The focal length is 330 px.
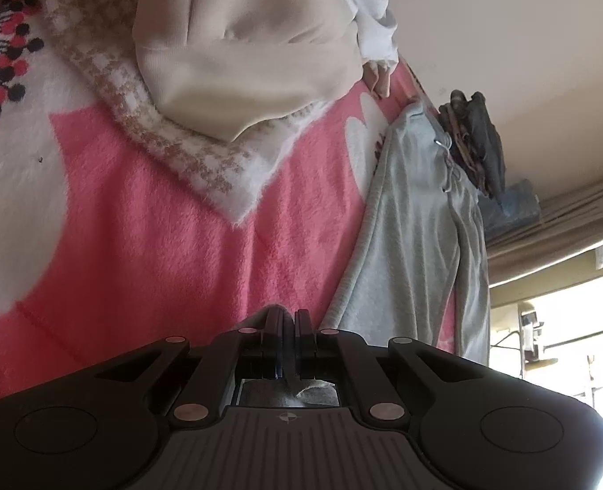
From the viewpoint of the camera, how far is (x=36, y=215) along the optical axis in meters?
0.106

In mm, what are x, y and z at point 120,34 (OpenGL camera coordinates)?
(-97, 112, -131)

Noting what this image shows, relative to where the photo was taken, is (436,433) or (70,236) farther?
(70,236)

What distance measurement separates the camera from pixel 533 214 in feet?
4.840

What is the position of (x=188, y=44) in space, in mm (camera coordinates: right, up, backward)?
(-52, 92, -126)

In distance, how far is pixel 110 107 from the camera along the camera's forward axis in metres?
0.141

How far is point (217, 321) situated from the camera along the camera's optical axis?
164 millimetres

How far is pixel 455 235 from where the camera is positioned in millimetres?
519

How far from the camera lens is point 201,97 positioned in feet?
0.538

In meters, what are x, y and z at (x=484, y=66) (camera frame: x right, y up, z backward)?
(0.883, 0.840, -1.235)

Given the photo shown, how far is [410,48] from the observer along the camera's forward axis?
1.286 m

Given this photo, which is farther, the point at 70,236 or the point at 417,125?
the point at 417,125

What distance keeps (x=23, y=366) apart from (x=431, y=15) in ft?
5.432

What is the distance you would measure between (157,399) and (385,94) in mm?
476

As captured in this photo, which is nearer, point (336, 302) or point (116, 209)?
point (116, 209)

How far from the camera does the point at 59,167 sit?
0.117 meters

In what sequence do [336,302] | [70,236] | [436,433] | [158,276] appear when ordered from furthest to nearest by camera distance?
1. [336,302]
2. [158,276]
3. [70,236]
4. [436,433]

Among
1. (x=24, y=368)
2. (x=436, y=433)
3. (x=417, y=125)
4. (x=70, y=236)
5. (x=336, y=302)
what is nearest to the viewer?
(x=436, y=433)

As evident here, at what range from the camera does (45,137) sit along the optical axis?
0.368 feet

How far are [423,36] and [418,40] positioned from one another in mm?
29

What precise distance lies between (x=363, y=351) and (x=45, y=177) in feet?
0.474

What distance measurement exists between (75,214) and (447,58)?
5.383ft

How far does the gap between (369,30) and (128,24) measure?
0.218 m
